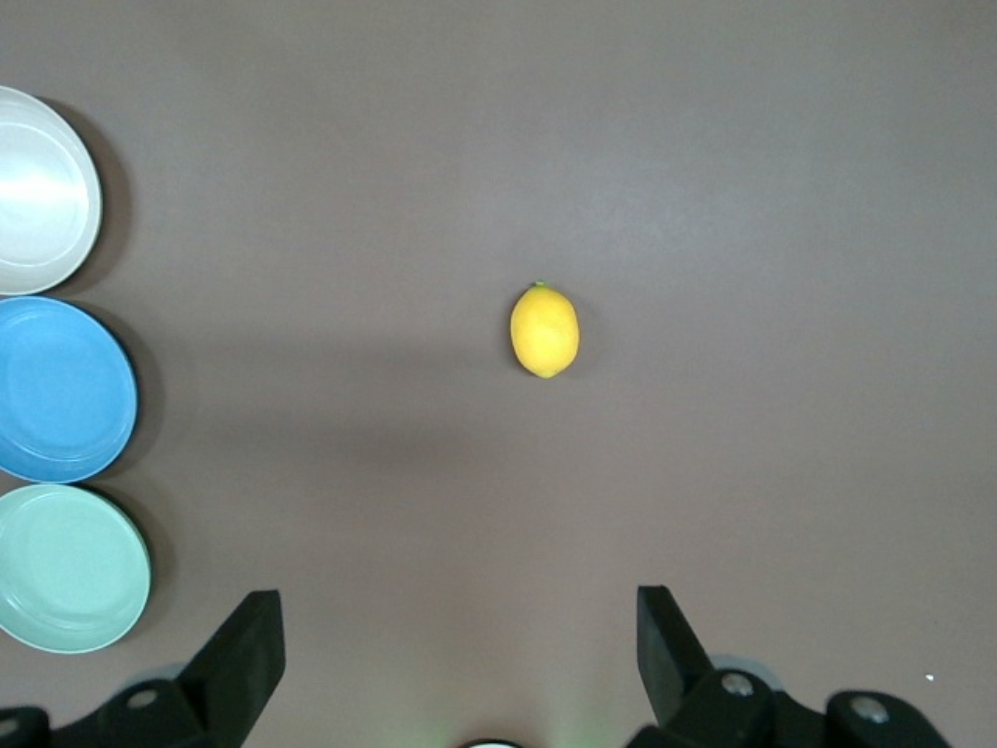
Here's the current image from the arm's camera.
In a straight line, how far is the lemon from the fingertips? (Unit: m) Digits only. 0.419
